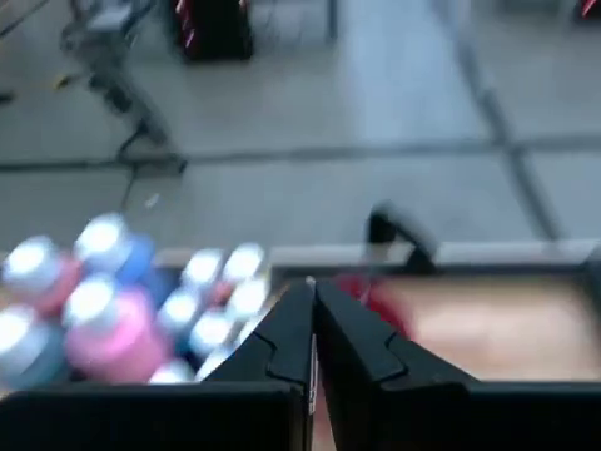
Judging from the image, how far is pixel column 138, row 19 from pixel column 297, row 33 in metres? A rough figure will do. Tell me briefly.
Close to 1.2 meters.

Which one's further back, pixel column 159, row 283 or pixel column 313, row 269? Answer in a sentence.
That would be pixel column 313, row 269.

please estimate depth for pixel column 438, row 59
(Unit: metres) A rough figure will do. Answer in a sentence.
Pixel column 438, row 59 sits about 2.5 meters away.

